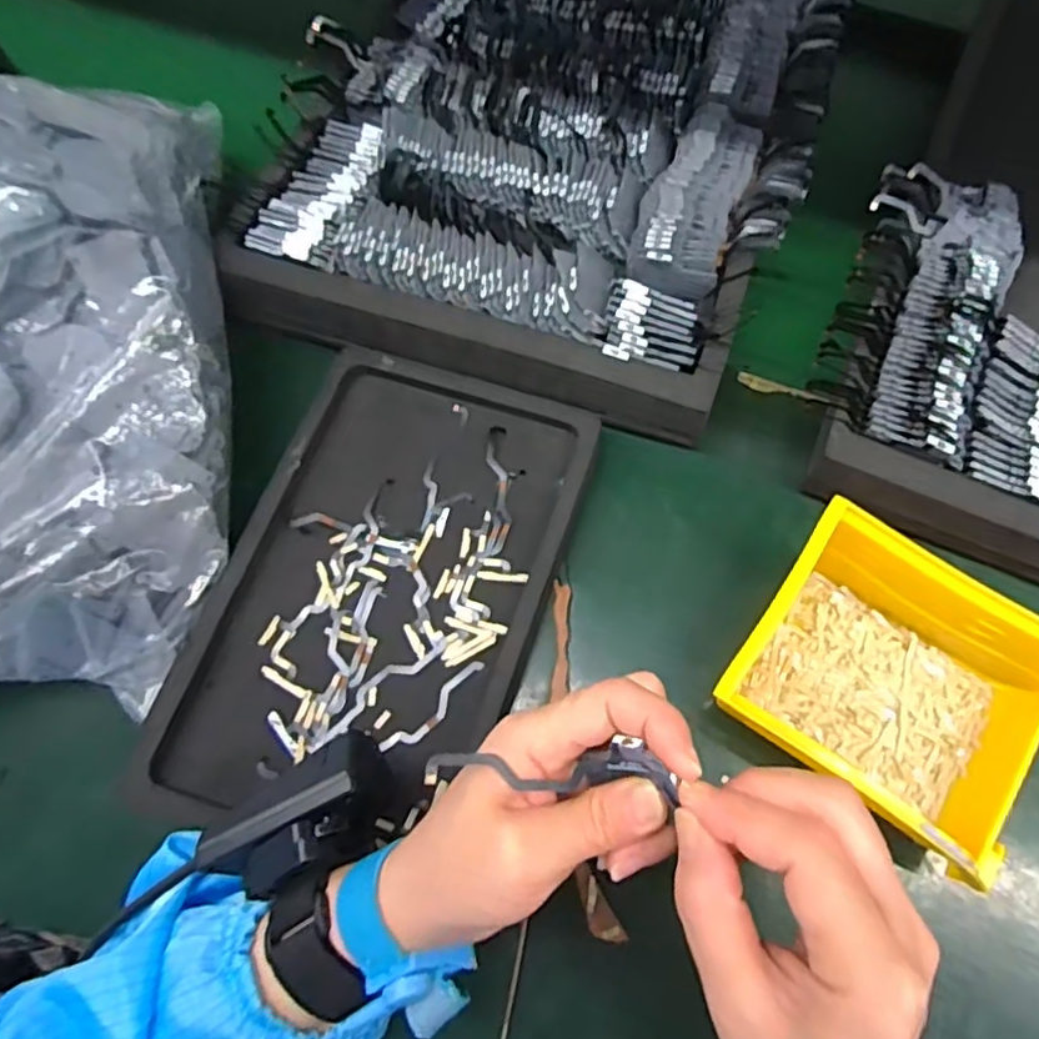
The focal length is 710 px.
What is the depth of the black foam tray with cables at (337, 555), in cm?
36.4
